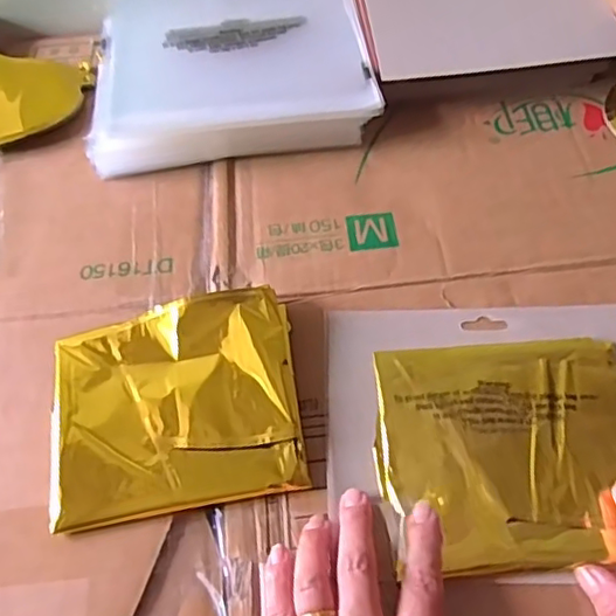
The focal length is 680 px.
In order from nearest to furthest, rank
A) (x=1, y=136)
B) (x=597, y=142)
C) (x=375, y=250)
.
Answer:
(x=375, y=250) → (x=597, y=142) → (x=1, y=136)

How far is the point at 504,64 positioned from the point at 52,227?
0.379 meters

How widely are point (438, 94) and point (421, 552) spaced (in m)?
0.373

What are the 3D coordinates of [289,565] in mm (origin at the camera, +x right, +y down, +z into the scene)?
(-9, 128, 341)

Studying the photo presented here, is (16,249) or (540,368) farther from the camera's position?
(16,249)

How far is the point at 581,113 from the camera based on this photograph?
541 millimetres

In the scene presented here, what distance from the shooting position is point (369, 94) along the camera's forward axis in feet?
1.707

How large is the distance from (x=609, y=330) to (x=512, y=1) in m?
0.323

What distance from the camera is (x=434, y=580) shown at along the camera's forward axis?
325mm

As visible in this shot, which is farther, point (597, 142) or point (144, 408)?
point (597, 142)

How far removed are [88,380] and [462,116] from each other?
0.348m

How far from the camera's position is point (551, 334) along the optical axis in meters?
0.423

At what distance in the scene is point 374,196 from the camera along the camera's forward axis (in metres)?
0.505

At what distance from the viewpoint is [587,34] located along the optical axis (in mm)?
546

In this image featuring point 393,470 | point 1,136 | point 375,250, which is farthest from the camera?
point 1,136

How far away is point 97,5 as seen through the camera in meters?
0.678

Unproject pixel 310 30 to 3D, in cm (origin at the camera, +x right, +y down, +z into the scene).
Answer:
(0.2, -23.5, 58.3)

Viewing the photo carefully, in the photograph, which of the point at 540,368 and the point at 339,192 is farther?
the point at 339,192

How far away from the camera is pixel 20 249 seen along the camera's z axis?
507 millimetres

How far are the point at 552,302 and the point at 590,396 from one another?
71 millimetres

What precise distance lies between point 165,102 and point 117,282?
14.9 centimetres

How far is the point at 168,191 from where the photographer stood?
53.0 centimetres

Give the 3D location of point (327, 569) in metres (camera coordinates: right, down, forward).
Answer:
(0.010, 0.126, 0.330)
